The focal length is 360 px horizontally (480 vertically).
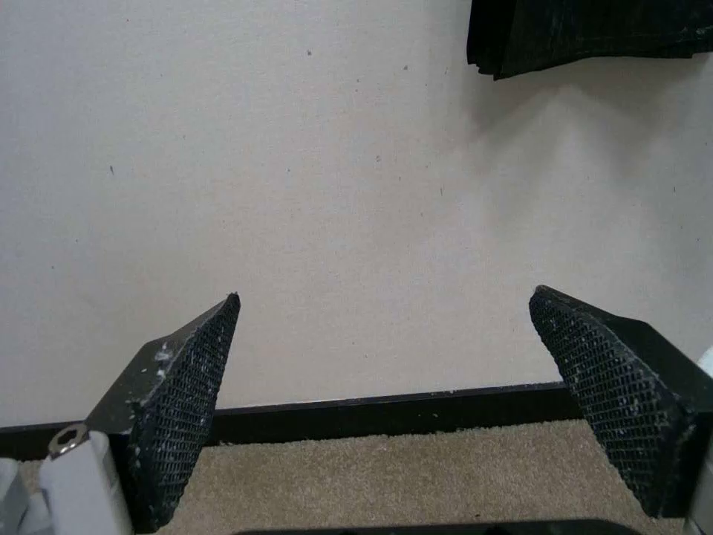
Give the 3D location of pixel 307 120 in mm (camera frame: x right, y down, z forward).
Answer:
(-58, -133, 423)

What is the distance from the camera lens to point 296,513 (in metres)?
0.49

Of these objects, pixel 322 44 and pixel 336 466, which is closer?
pixel 322 44

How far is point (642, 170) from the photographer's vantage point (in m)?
0.43

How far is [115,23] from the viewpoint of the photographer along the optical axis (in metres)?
0.39

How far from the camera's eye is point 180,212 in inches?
18.30

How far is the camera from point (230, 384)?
1.810 ft

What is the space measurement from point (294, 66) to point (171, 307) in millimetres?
306

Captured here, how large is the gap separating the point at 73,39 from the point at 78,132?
0.261 feet

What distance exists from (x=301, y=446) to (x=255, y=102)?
1.276 ft

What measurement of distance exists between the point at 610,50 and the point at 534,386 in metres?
0.35

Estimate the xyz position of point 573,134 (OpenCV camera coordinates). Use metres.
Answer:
(0.254, -0.121, 0.421)

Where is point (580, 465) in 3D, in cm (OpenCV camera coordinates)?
(31.2, 20.3, 50.2)

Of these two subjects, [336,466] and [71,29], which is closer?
[71,29]

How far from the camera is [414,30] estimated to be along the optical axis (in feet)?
1.27

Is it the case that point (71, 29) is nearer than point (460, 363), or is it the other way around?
point (71, 29)

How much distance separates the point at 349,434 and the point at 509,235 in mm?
328

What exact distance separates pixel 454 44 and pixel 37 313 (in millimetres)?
629

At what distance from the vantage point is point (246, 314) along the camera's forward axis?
20.21 inches

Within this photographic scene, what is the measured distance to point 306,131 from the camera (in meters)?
0.43

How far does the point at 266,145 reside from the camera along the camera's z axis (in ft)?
1.42
